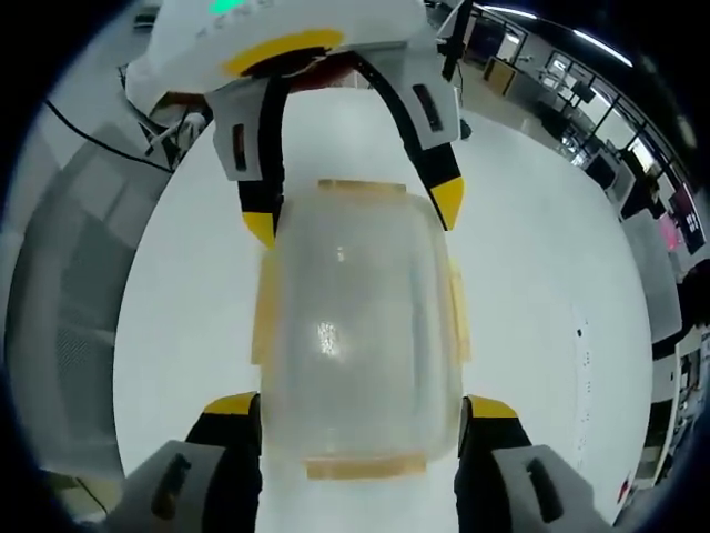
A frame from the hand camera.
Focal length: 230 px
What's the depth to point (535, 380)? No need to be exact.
183 mm.
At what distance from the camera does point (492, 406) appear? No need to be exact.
82 mm.
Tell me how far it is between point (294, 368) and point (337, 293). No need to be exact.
61 mm.
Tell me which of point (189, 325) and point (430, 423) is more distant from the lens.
Point (189, 325).
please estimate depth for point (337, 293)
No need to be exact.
166 mm.
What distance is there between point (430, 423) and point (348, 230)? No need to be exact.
157 mm.
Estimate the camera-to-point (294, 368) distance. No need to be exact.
148 mm.
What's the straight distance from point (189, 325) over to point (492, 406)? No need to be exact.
238 mm.
